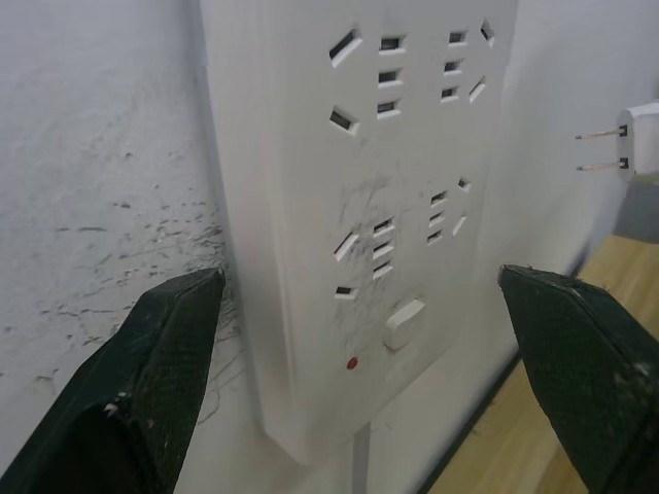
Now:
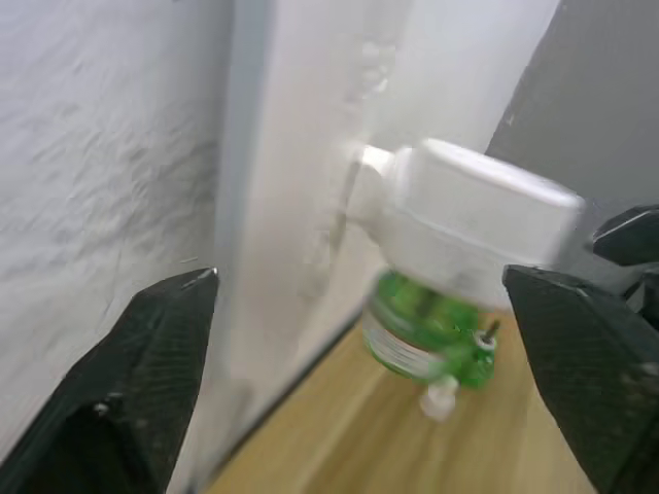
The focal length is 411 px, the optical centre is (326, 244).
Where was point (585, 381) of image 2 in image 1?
on the gripper
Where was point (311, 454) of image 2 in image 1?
out of view
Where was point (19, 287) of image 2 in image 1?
hidden
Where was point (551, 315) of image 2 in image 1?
on the gripper
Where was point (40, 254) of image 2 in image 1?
hidden
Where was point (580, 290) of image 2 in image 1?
on the gripper
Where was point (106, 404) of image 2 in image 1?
on the gripper
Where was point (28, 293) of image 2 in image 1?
hidden
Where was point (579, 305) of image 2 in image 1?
on the gripper
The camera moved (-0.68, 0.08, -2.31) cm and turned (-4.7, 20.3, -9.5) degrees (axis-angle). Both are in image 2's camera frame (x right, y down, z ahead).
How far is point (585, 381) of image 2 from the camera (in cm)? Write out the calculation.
In image 1: it moves with the camera, so can't triangulate
Estimated depth: about 7.0 cm
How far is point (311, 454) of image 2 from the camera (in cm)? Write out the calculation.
In image 1: out of view, so can't triangulate
Estimated depth: about 30.7 cm
